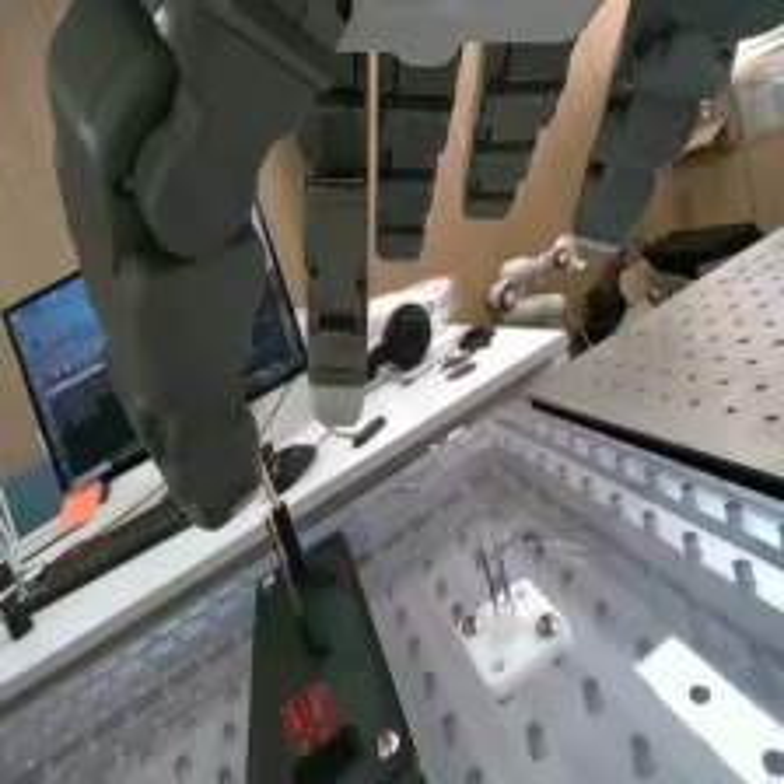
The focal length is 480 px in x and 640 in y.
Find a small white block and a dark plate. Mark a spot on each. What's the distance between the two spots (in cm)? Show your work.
Small white block: at (512, 642), depth ≈ 20.1 cm
Dark plate: at (358, 614), depth ≈ 26.7 cm
Offset in the image plane ≈ 7.1 cm
Depth offset = 26.7 − 20.1 = 6.6 cm
Total distance = √(offset in the image plane² + depth offset²) = √(7.1² + 6.6²) = 9.7 cm
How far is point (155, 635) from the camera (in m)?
0.374
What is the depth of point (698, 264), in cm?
234.3
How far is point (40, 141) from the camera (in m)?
2.280
